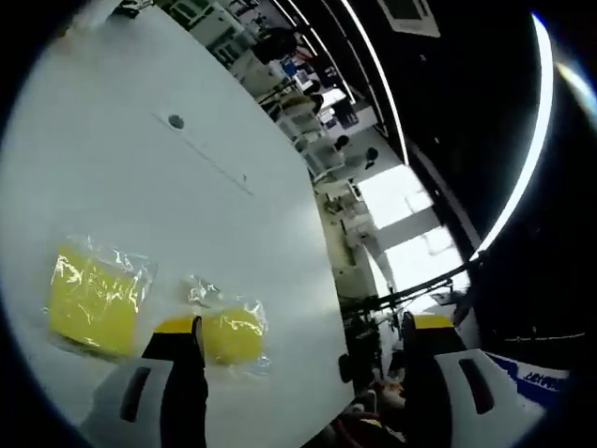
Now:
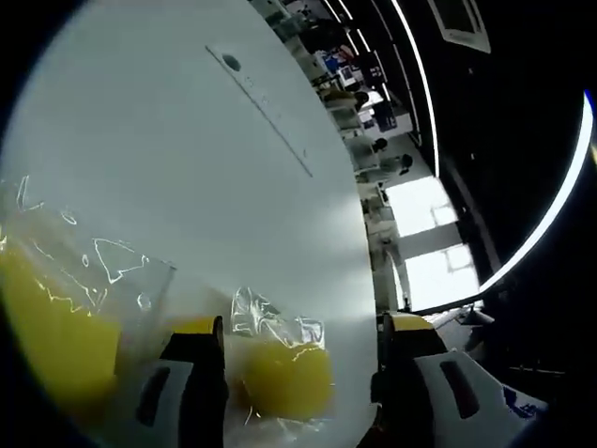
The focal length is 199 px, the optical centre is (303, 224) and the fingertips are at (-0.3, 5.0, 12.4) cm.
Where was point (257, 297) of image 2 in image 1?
[205, 282]
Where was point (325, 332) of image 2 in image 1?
[272, 315]
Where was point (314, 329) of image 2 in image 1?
[249, 303]
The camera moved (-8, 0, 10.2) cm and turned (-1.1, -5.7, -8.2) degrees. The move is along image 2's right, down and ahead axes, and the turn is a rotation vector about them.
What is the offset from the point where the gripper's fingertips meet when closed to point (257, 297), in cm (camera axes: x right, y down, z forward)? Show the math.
In image 1: (205, 282)
Lens distortion: too large to triangulate
Estimated depth ≈ 16.1 cm
Right of the camera ≈ -4.0 cm
Down from the camera ≈ 6.3 cm
Offset = (right, down, depth) − fingertips = (-4.0, 6.3, 16.1) − (-0.3, 5.0, 12.4) = (-3.7, 1.3, 3.7) cm
Between the fingers? no
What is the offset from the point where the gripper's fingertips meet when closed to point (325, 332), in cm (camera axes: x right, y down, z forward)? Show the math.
In image 1: (272, 315)
Lens distortion: too large to triangulate
Estimated depth ≈ 24.7 cm
Right of the camera ≈ 3.0 cm
Down from the camera ≈ 15.1 cm
Offset = (right, down, depth) − fingertips = (3.0, 15.1, 24.7) − (-0.3, 5.0, 12.4) = (3.3, 10.1, 12.3) cm
Between the fingers? no
